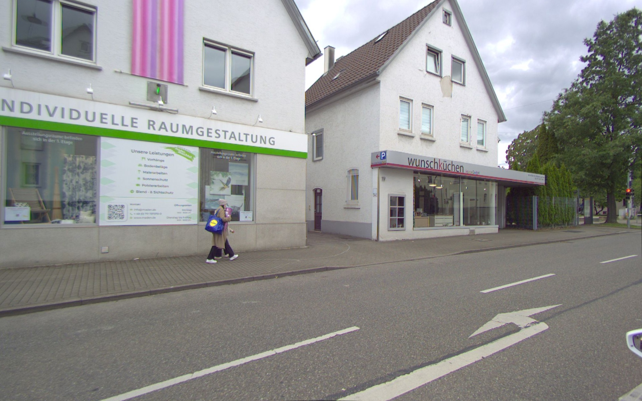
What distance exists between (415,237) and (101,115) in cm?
1165

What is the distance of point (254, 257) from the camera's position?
8.90 m

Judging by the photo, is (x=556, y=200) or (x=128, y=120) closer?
(x=128, y=120)

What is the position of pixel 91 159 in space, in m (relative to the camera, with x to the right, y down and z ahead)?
(-6.33, -1.14, 8.97)

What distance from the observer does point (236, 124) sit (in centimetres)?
1018

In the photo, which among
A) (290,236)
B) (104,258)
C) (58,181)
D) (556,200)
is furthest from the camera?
(556,200)

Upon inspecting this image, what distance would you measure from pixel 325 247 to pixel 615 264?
7.76m

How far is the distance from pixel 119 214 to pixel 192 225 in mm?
1790

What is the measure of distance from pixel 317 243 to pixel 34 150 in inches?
327

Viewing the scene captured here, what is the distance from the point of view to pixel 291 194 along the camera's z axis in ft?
37.2

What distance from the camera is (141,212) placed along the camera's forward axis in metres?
8.77

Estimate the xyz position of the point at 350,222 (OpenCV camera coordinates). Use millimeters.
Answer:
(1214, 830, 14940)

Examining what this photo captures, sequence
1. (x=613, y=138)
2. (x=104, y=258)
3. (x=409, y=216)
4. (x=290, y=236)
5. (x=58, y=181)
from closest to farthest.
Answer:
(x=104, y=258)
(x=58, y=181)
(x=290, y=236)
(x=409, y=216)
(x=613, y=138)

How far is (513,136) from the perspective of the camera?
62.8 metres

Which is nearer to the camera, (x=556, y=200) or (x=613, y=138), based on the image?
(x=556, y=200)

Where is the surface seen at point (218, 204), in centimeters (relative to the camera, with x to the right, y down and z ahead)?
(-275, 4, 865)

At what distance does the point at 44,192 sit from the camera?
28.1 feet

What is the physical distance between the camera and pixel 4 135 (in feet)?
26.7

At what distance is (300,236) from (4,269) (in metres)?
7.49

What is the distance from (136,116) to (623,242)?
18687 mm

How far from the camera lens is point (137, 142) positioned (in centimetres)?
871

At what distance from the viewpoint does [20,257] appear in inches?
290

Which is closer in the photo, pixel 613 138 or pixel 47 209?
pixel 47 209
